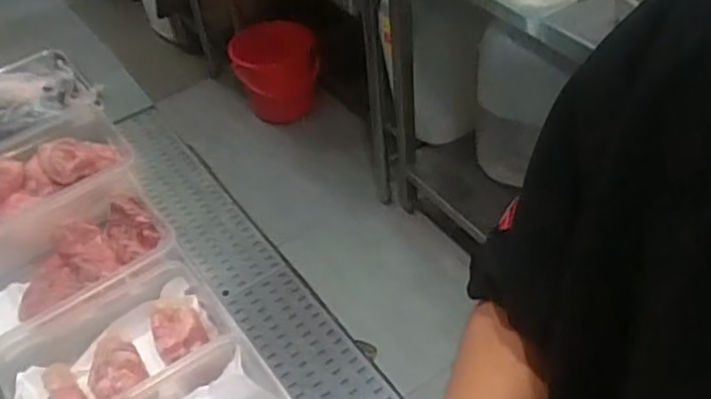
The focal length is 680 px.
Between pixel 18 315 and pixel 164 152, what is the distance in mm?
1421

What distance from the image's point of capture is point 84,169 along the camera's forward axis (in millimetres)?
908

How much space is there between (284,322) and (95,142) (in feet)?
2.942

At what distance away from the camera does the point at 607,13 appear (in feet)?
3.914

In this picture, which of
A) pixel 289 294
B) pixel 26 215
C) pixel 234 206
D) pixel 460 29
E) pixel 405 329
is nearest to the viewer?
pixel 26 215

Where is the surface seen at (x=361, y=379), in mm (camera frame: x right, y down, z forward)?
(15, 428, 1618)

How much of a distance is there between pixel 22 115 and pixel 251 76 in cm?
129.1

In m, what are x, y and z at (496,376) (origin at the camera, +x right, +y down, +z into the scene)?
(0.081, 0.102, 0.393)

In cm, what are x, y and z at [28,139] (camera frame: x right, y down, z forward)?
(-43.9, -8.0, 91.9)

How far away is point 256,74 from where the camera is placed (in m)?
2.199

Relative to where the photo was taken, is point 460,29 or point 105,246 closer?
point 105,246

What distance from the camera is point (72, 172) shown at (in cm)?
89.9

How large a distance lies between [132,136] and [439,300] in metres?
1.189

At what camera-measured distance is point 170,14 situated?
271.3cm

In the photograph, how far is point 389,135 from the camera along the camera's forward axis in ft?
7.138

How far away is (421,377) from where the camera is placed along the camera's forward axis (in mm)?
1571

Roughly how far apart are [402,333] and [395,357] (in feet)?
0.193

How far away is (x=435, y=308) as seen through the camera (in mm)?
1580

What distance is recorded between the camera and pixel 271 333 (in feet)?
5.601

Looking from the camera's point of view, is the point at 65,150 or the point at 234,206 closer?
the point at 65,150

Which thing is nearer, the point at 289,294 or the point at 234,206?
the point at 289,294

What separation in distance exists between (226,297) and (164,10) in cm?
139.2

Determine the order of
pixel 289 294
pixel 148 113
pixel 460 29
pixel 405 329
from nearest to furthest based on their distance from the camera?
pixel 460 29
pixel 405 329
pixel 289 294
pixel 148 113
